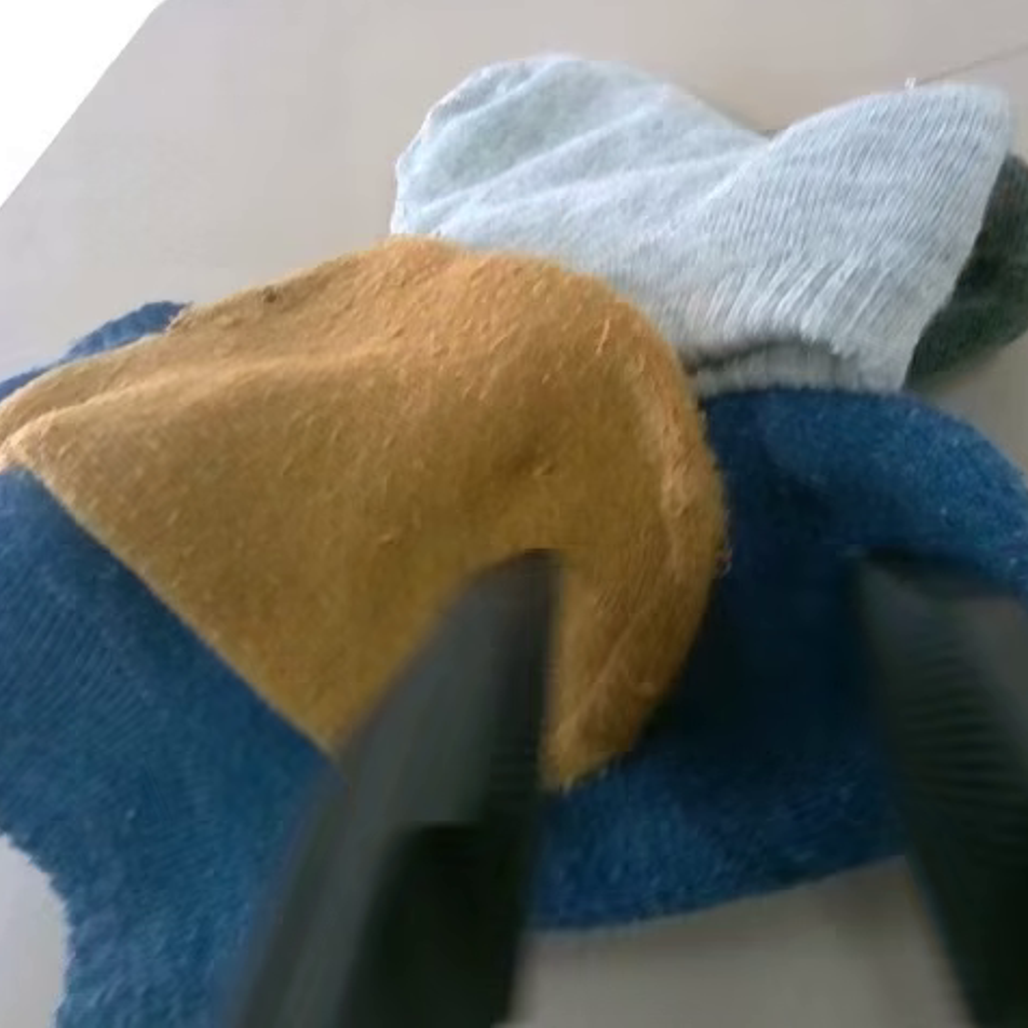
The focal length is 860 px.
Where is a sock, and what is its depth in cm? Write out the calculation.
Pixel: (348, 435)
Edges: (237, 671), (546, 263)
Apparent span = √((546 - 237)² + (671 - 263)²) = 512 px
True span ≈ 7.2 cm
Depth = focal length · true span / apparent span = 860 · 7.2 / 512 = 12.1 cm
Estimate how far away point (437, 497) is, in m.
0.116
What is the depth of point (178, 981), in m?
0.112
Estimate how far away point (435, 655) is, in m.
0.091
